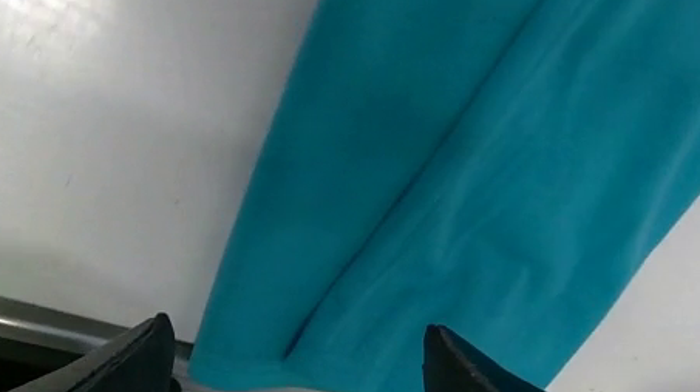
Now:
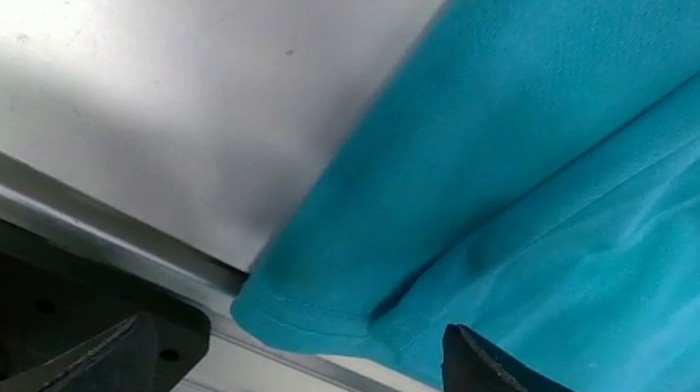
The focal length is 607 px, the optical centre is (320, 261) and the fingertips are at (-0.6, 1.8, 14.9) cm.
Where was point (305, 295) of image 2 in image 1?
[235, 349]
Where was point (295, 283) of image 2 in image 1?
[226, 341]
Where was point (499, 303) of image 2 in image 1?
[371, 327]
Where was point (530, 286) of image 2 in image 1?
[389, 310]
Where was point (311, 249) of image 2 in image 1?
[228, 317]
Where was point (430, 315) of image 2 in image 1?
[322, 347]
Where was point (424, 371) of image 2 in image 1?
[338, 388]
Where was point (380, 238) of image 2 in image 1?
[271, 300]
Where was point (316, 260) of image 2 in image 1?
[233, 324]
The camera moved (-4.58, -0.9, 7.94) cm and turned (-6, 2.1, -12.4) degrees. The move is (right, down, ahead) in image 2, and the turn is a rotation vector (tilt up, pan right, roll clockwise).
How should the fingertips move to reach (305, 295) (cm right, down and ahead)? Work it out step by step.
Match in image 1: (235, 349)
Lens distortion: small
With the camera's turn undone = (235, 349) rotated by (6, -2.1, 12.4) degrees = (203, 263)
Parallax in x = 203 − 305 = -102 px
Pixels from centre = 203 − 320 = -117 px
Depth = (focal length × move right − pixels from centre × move ahead) / parallax = (607 × (-4.58) − (-117) × 7.94) / (-102) = (-2780.06 − (-928.98)) / (-102) = -1851.08 / (-102) = 18.1 cm
Right of the camera = (x − centre x) × depth / focal length = (305 − 320) × 18.1 / 607 = -0.4 cm
Down from the camera = (y − centre y) × depth / focal length = (295 − 261) × 18.1 / 607 = 1.0 cm
Offset = (right, down, depth) − fingertips = (-0.4, 1.0, 18.1) − (-0.6, 1.8, 14.9) = (0.2, -0.8, 3.2) cm
Would the fingertips close on that exact spot? no
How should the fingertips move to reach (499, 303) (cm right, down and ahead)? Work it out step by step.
Match in image 1: (371, 327)
Lens distortion: small
With the camera's turn undone = (371, 327) rotated by (6, -2.1, 12.4) degrees = (340, 271)
Parallax in x = 340 − 499 = -159 px
Pixels from centre = 340 − 320 = 20 px
Depth = (focal length × move right − pixels from centre × move ahead) / parallax = (607 × (-4.58) − 20 × 7.94) / (-159) = (-2780.06 − 158.8) / (-159) = -2938.86 / (-159) = 18.5 cm
Right of the camera = (x − centre x) × depth / focal length = (499 − 320) × 18.5 / 607 = 5.5 cm
Down from the camera = (y − centre y) × depth / focal length = (303 − 261) × 18.5 / 607 = 1.3 cm
Offset = (right, down, depth) − fingertips = (5.5, 1.3, 18.5) − (-0.6, 1.8, 14.9) = (6.1, -0.5, 3.6) cm
Would the fingertips close on that exact spot? no
